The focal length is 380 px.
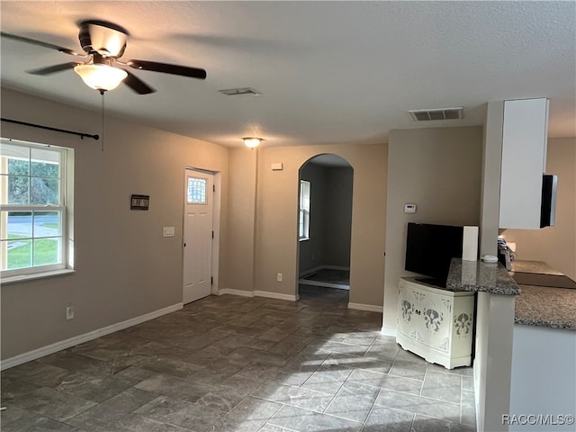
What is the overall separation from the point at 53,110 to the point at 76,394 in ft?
8.40

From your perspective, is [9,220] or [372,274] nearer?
[9,220]

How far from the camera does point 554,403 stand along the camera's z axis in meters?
2.14

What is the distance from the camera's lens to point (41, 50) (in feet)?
7.86

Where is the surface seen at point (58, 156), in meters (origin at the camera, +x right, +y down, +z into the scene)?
(-2.33, -0.61, 3.84)

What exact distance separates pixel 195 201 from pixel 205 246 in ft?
2.47

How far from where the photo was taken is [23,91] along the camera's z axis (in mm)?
3326

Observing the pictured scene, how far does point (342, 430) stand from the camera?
2537 millimetres

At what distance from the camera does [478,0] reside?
1652mm

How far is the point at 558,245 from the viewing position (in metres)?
4.57

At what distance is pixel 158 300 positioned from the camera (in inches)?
196

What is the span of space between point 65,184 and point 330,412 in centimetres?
332

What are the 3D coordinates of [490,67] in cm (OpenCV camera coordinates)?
(130, -95, 244)

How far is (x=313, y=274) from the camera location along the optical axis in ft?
27.2

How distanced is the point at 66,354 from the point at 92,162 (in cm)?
194

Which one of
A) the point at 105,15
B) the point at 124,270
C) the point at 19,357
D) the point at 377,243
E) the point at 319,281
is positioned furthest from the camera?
the point at 319,281

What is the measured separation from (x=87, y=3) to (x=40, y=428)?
2.57 m

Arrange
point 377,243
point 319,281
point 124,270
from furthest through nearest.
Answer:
point 319,281, point 377,243, point 124,270

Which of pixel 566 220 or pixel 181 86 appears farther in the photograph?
pixel 566 220

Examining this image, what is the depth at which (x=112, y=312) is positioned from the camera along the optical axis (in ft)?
14.2

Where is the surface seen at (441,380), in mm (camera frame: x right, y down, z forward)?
(1347, 1442, 3336)

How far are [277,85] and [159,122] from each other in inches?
82.0

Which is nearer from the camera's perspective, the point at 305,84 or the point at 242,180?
the point at 305,84
